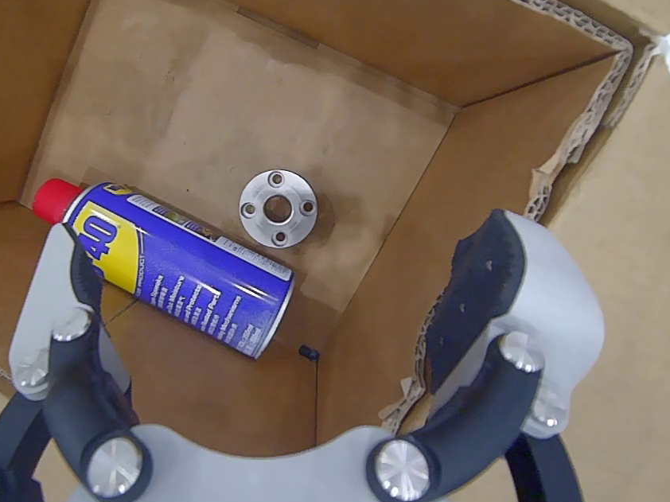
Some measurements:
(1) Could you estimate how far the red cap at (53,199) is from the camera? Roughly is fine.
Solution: 264mm
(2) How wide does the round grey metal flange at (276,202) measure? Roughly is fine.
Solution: 55mm
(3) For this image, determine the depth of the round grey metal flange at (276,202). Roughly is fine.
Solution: 270mm
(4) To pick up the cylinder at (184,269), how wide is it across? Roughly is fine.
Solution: 62mm
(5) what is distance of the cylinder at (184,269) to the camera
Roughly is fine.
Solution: 239mm
